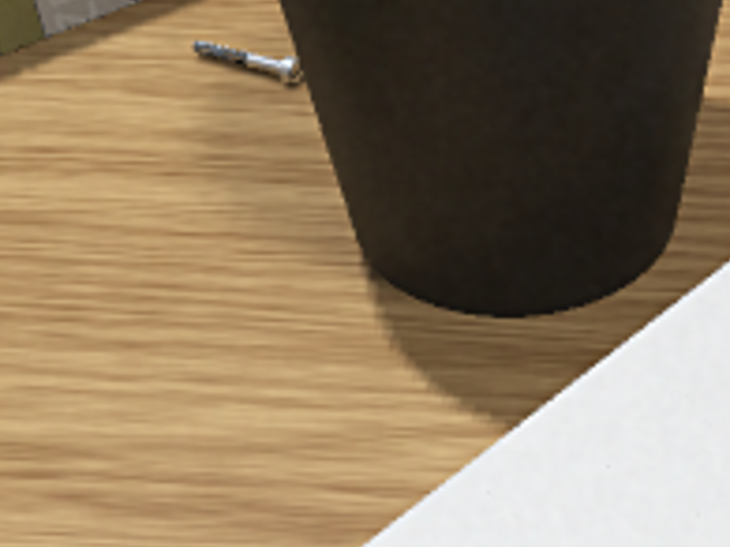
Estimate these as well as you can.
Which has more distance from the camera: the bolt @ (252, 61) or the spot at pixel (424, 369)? the bolt @ (252, 61)
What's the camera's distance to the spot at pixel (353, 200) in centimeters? ~27.1 centimeters
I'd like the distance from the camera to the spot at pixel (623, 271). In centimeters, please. ~26.9 centimeters
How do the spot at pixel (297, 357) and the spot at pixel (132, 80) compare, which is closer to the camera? the spot at pixel (297, 357)
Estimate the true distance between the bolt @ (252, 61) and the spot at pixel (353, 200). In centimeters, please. ~7.6 centimeters
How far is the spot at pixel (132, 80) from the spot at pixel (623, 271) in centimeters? ~12.8 centimeters
